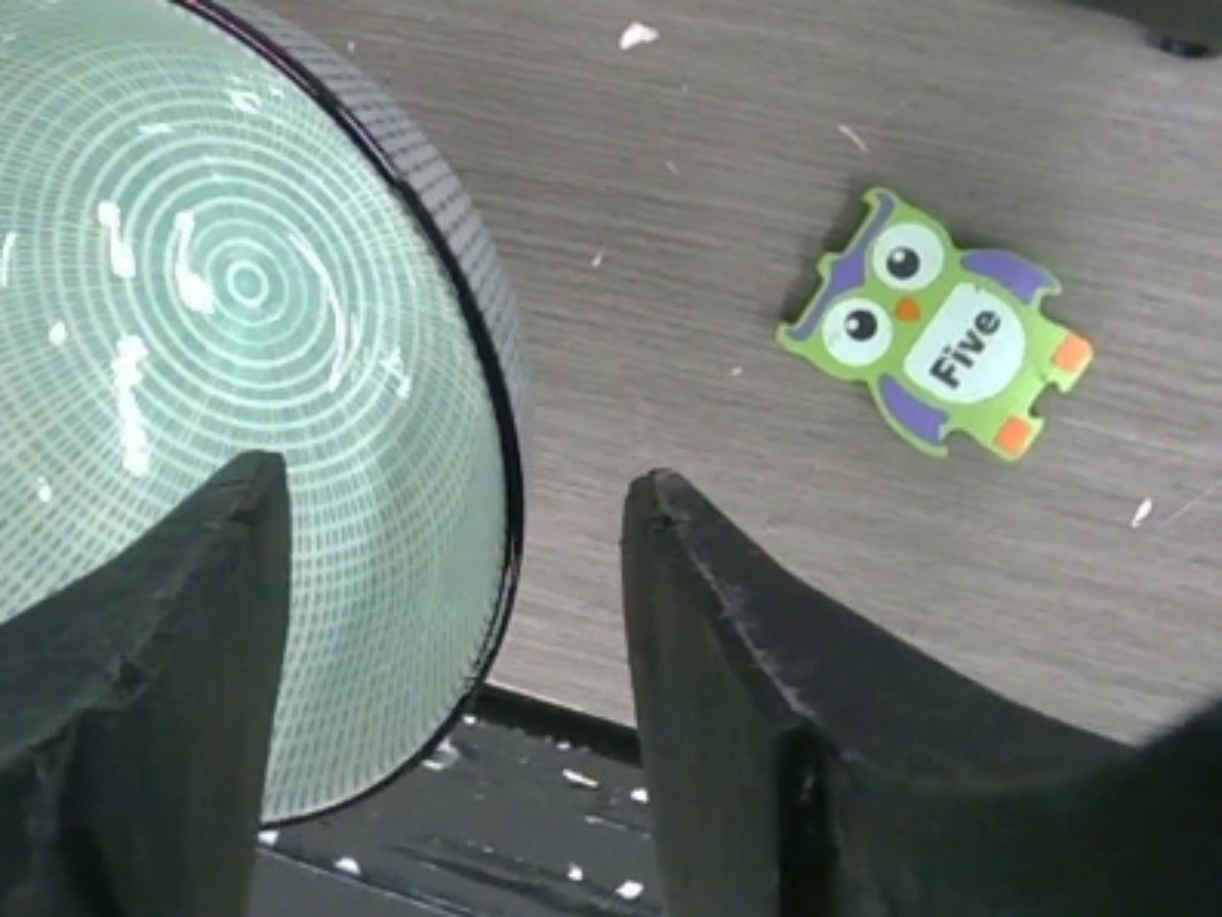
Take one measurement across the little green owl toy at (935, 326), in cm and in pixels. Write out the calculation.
True size ≈ 6.3 cm
Opposite edges: (829, 253), (1036, 397)
Size in the image = √((1036 − 829)² + (397 − 253)²) = 252 px
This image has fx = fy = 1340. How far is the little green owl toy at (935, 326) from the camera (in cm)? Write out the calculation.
Distance from the camera = focal length × true size ÷ size in the image = 1340 × 6.3 ÷ 252 = 33.5 cm
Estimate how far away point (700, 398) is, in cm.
37.1
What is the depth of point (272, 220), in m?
0.18
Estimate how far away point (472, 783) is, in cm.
39.3
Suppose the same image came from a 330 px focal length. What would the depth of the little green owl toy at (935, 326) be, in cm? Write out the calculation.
Distance from the camera = focal length × true size ÷ size in the image = 330 × 6.3 ÷ 252 = 8.2 cm
